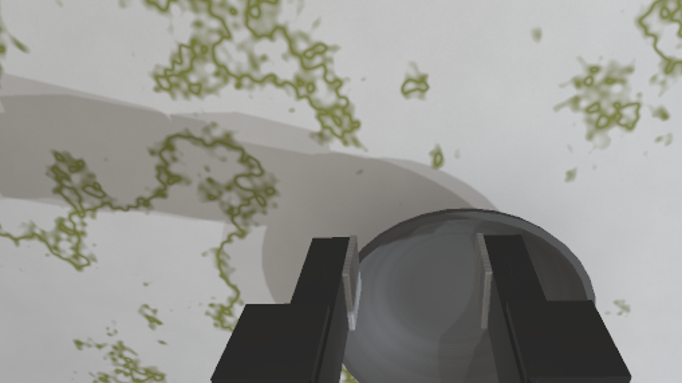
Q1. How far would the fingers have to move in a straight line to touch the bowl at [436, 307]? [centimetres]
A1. 5.3

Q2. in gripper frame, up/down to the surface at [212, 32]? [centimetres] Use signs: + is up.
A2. 7.3

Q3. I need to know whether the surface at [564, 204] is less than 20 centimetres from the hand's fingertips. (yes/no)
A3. yes

